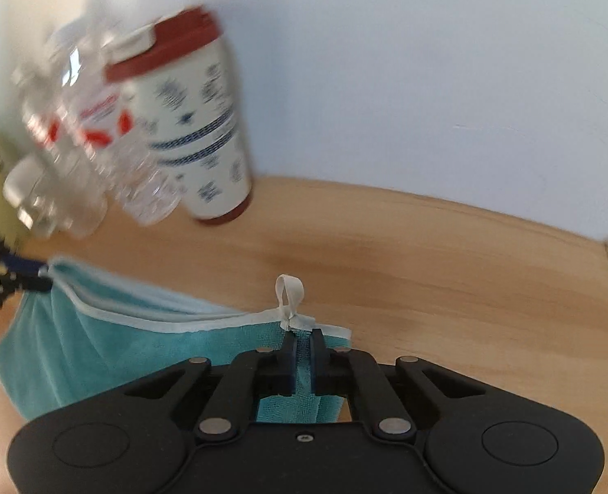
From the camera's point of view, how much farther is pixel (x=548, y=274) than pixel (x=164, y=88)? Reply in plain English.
46 millimeters more distance.

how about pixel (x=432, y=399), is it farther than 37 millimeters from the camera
yes

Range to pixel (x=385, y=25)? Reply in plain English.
That's 152 millimeters.

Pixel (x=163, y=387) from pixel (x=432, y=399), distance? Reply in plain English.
~72 millimeters

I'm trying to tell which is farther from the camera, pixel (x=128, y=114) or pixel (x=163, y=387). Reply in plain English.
Pixel (x=128, y=114), it's more distant.

